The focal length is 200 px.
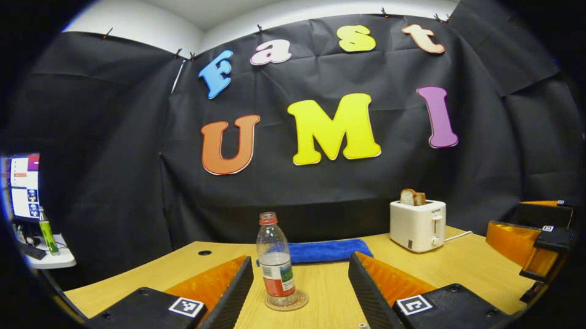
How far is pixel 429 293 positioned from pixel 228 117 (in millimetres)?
930

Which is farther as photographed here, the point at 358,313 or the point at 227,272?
the point at 358,313

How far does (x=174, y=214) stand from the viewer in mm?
784

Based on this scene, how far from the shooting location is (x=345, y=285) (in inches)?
13.25

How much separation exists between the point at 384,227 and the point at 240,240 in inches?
23.29

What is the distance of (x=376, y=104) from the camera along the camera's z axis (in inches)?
29.14

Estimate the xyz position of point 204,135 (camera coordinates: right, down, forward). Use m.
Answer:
(-0.413, -0.158, 0.845)

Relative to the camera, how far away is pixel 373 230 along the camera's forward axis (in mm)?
677

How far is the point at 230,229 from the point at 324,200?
1.365 feet

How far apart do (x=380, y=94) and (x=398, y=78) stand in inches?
5.61

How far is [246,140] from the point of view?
812 millimetres

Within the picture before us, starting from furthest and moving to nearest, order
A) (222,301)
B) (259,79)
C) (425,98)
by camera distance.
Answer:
1. (259,79)
2. (425,98)
3. (222,301)

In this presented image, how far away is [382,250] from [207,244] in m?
0.66

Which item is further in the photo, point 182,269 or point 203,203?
point 203,203

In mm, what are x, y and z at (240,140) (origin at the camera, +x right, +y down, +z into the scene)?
(-223, -118, 815)

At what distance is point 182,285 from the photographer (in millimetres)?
82

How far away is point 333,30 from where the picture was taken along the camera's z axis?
0.85 meters

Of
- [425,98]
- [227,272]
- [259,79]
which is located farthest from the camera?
[259,79]

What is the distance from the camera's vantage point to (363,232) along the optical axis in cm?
68.1

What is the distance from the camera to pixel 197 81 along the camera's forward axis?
950 mm

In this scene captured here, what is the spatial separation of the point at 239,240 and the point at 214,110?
0.68 meters

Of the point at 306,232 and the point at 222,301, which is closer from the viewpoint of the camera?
the point at 222,301

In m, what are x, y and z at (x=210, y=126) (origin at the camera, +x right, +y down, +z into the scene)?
(-0.385, -0.203, 0.850)
